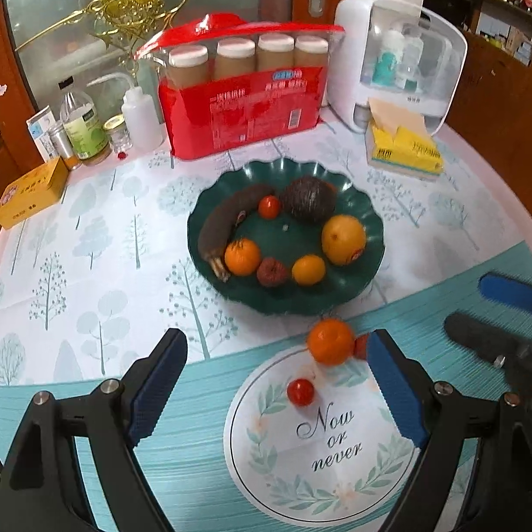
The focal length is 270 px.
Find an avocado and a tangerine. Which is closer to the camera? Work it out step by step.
Avocado: pixel (307, 198), depth ~ 29.5 cm
Tangerine: pixel (330, 342), depth ~ 23.1 cm
Comparison: 23.1 < 29.5
Answer: tangerine
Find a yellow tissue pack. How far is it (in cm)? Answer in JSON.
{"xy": [405, 148], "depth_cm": 37.1}
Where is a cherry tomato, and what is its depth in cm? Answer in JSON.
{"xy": [300, 392], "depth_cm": 21.7}
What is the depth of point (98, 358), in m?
0.243
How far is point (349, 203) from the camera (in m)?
0.347
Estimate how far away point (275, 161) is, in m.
0.375
